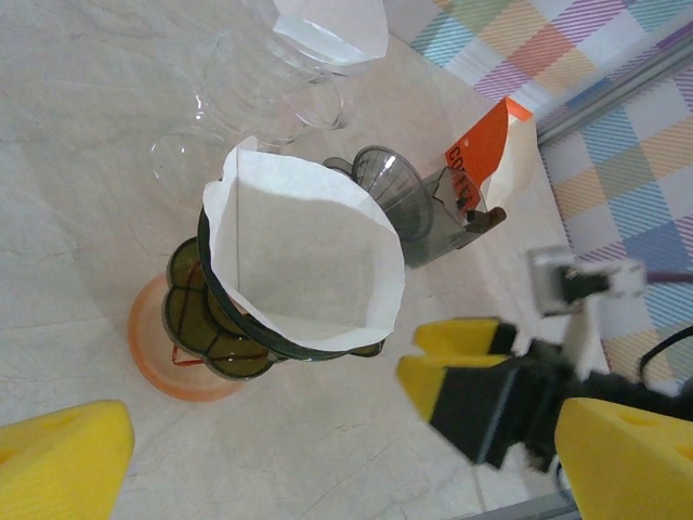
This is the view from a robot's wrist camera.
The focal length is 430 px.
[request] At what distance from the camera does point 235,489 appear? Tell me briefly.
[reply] The image puts point 235,489 at a depth of 30.6 cm.
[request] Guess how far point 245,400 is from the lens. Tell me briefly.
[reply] The distance between the lens and point 245,400 is 33.4 cm.
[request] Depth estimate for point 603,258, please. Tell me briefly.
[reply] Looking through the camera, point 603,258 is about 83.6 cm away.
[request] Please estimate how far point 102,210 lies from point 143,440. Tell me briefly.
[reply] The 3D distance between point 102,210 and point 143,440 comes to 17.0 cm.
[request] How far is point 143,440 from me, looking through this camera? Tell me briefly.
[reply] The range from the camera to point 143,440 is 28.3 cm.
